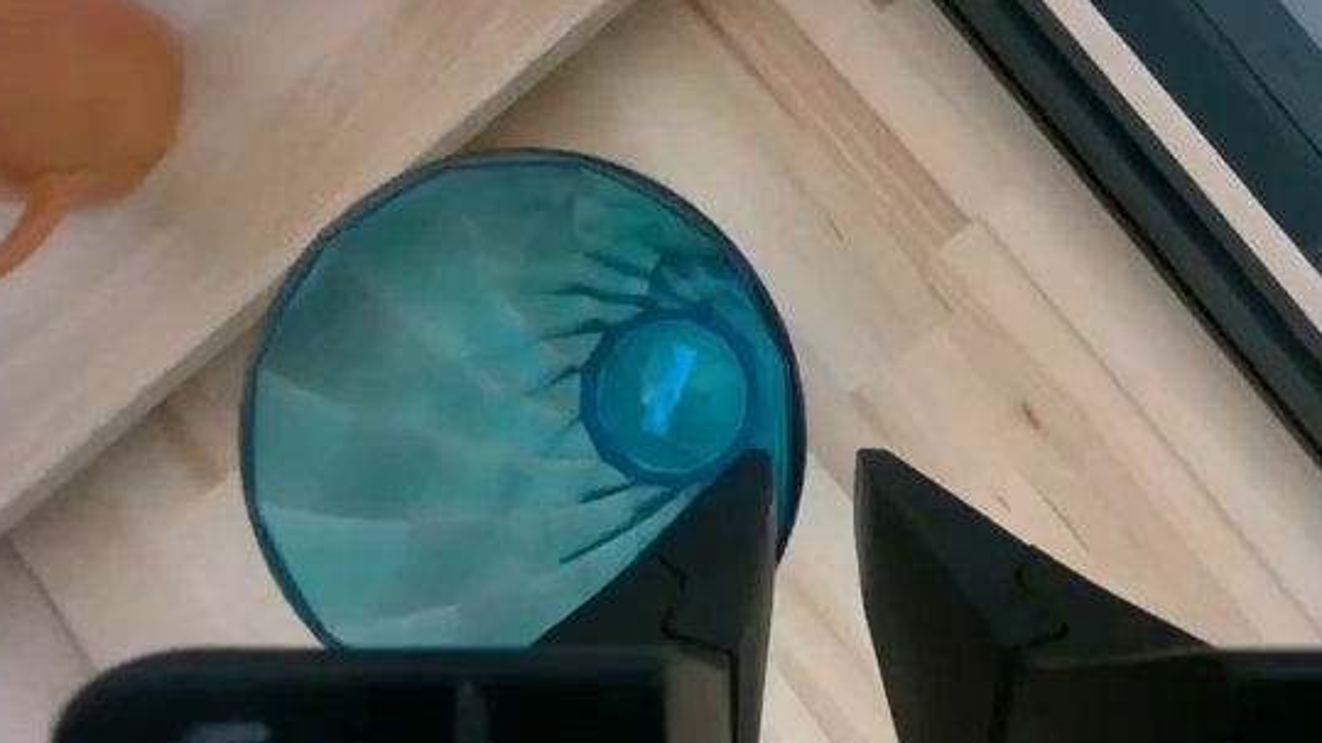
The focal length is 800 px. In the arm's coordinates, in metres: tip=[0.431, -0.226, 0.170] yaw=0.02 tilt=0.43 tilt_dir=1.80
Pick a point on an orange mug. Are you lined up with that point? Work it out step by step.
Orange mug: at (77, 64)
Going straight down, the gripper lands at: (825, 428)
Gap right in the image ≈ -0.197 m
Gap up in the image ≈ 0.099 m
Image right, in the arm's axes = (cos(yaw), sin(yaw)) = (cos(0.02), sin(0.02)) = (1.000, 0.020)
Image up, in the arm's axes = (-sin(yaw), cos(yaw)) = (-0.020, 1.000)
Move = gap right × image right + gap up × image up = -0.197 × (1.000, 0.020) + 0.099 × (-0.020, 1.000) = (-0.199, 0.095) m
Goal = tip + move = (0.431, -0.226) + (-0.199, 0.095) = (0.232, -0.131) m
Length of the move = √((-0.199)² + 0.095²) = 0.221 m
Lined up (within 0.02 m)? 0.221 ≥ 0.02, so no
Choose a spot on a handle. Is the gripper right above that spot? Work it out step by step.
Handle: at (50, 192)
Going straight down, the gripper lands at: (825, 428)
Gap right in the image ≈ -0.211 m
Gap up in the image ≈ 0.066 m
Image right, in the arm's axes = (cos(yaw), sin(yaw)) = (cos(0.02), sin(0.02)) = (1.000, 0.020)
Image up, in the arm's axes = (-sin(yaw), cos(yaw)) = (-0.020, 1.000)
Move = gap right × image right + gap up × image up = -0.211 × (1.000, 0.020) + 0.066 × (-0.020, 1.000) = (-0.212, 0.062) m
Goal = tip + move = (0.431, -0.226) + (-0.212, 0.062) = (0.219, -0.164) m
Length of the move = √((-0.212)² + 0.062²) = 0.221 m
Lined up (within 0.02 m)? 0.221 ≥ 0.02, so no
